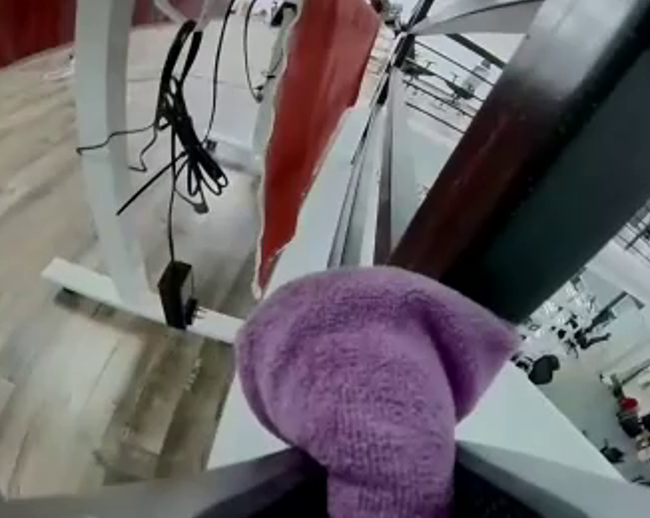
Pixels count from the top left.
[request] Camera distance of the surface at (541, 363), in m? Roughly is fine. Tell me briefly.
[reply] Somewhere near 3.3 m.
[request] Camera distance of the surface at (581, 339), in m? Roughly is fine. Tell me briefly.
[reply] Somewhere near 5.3 m.
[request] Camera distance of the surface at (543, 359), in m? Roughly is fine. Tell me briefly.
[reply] Somewhere near 3.4 m.
